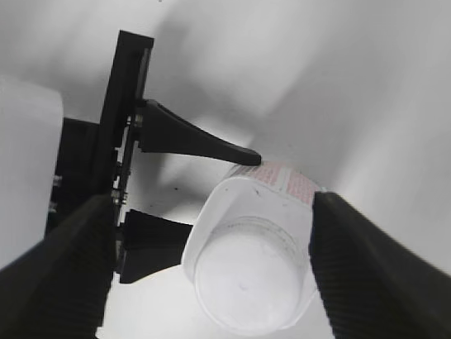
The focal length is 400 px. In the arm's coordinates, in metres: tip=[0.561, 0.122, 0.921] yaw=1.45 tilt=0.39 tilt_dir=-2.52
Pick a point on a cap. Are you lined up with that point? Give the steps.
Cap: pixel (245, 282)
Spot straight below the gripper: (244, 183)
Error right in the picture ≈ 0.006 m
Error up in the picture ≈ -0.026 m
Picture right, in the arm's axes = (cos(yaw), sin(yaw)) = (cos(1.45), sin(1.45)) = (0.121, 0.993)
Picture up, in the arm's axes = (-sin(yaw), cos(yaw)) = (-0.993, 0.121)
Move = error right × picture right + error up × picture up = 0.006 × (0.121, 0.993) + (-0.026) × (-0.993, 0.121) = (0.027, 0.003) m
New position = tip + move = (0.561, 0.122) + (0.027, 0.003) = (0.588, 0.125) m
Distance to move = √(0.027² + 0.003²) = 0.027 m
Lined up (within 0.02 m)? 0.027 ≥ 0.02, so no
